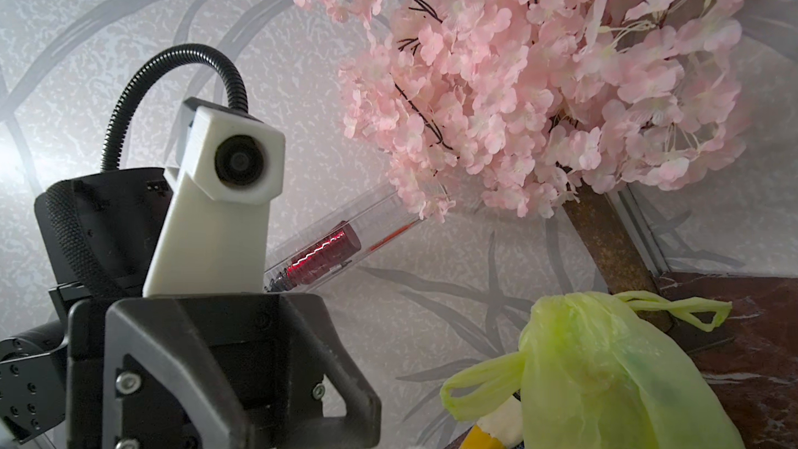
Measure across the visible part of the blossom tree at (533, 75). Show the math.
Physical size ~ 43.1 cm
Endpoints: (340, 75), (734, 75)
Size in the image = 734 - 340 = 394 px
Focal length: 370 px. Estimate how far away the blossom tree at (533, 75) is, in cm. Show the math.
Depth = focal length * physical size / size in the image = 370 * 43.1 / 394 = 40.5 cm
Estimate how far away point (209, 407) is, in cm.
10.0
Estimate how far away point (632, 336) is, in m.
0.30
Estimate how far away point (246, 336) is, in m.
0.17
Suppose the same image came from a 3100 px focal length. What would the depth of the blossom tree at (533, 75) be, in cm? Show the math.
Depth = focal length * physical size / size in the image = 3100 * 43.1 / 394 = 339.1 cm
